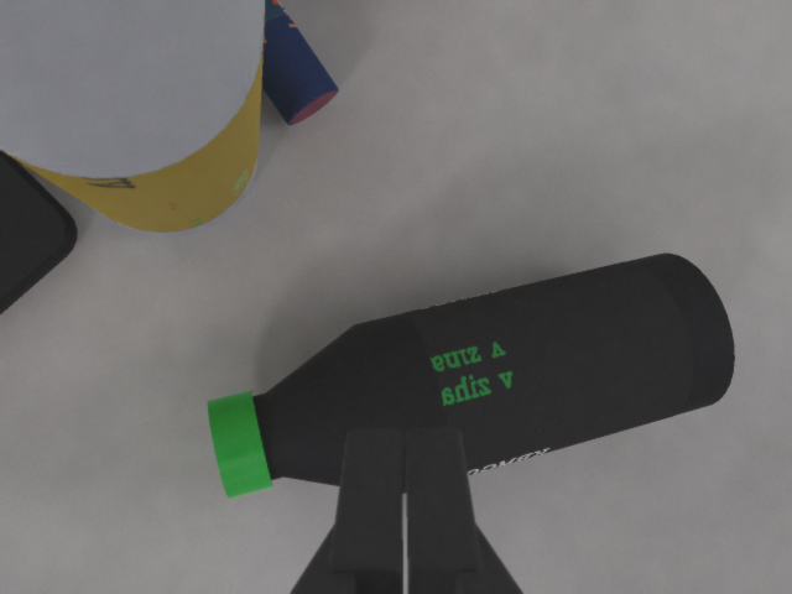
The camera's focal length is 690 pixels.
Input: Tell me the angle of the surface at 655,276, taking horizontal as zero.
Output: 53°
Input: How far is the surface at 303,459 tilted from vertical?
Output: 56°
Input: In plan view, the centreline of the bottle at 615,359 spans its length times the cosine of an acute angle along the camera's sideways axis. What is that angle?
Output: 13°
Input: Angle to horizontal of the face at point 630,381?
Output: 14°
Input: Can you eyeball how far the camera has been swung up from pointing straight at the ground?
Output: 12°
